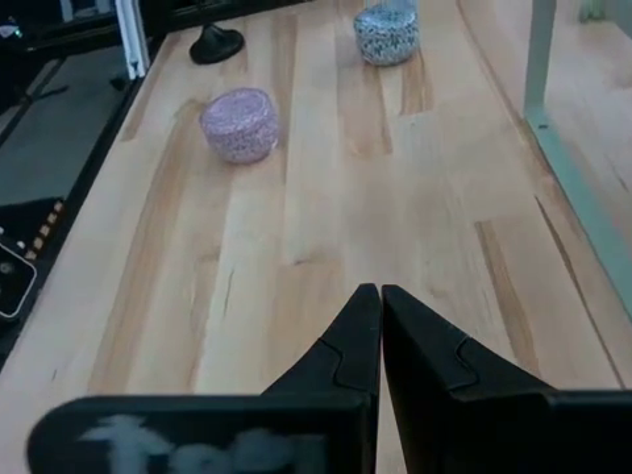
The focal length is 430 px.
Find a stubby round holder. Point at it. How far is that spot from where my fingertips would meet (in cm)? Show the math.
Where the fingertips would meet: at (389, 308), depth ≈ 10.9 cm
Stubby round holder: at (238, 120), depth ≈ 34.0 cm
Forward = object depth - fingertip depth = 34.0 - 10.9 = 23.1 cm
Right of the fingertips ≈ -9.7 cm
Down from the fingertips ≈ -11.0 cm
Total distance = √(forward² + right² + down²) = √(23.1² + (-9.7)² + (-11.0)²) = 27.4 cm
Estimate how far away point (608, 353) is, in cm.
21.4
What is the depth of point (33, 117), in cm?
235.4
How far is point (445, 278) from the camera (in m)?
0.259
